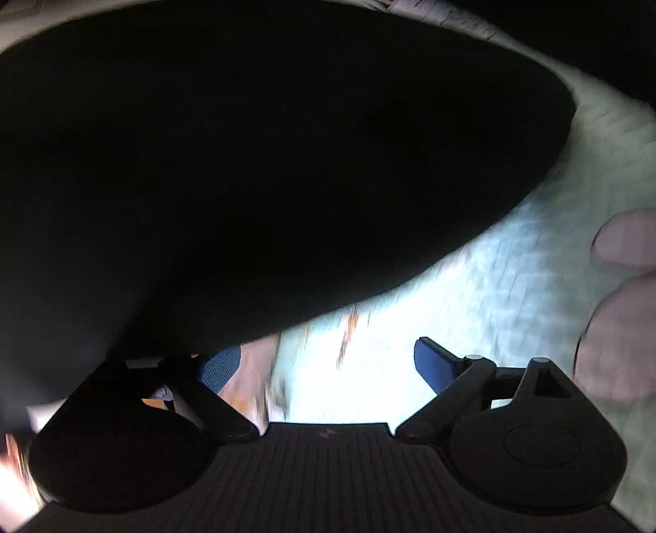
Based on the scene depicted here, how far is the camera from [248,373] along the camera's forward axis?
3.316 ft

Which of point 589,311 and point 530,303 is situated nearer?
point 589,311

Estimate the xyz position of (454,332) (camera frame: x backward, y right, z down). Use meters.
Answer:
(-0.259, 0.115, 0.060)

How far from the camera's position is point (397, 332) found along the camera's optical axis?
364 millimetres

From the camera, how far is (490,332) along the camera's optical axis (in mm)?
213

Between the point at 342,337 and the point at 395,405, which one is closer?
the point at 395,405

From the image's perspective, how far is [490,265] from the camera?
25.1cm

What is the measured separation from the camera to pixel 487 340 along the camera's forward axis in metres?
0.212

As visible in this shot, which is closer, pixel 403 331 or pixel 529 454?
pixel 529 454

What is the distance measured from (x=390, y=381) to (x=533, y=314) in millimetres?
186

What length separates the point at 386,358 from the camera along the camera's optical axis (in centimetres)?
35.7

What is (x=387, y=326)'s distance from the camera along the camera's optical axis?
15.66 inches

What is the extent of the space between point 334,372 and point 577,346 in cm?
41.9

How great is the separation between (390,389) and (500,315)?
15.3cm

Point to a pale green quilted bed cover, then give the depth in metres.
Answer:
[512, 262], 0.223 metres

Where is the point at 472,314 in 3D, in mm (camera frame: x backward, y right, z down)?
(-246, 126, 43)

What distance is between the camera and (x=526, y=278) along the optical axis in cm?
19.9

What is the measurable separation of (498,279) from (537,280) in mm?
46
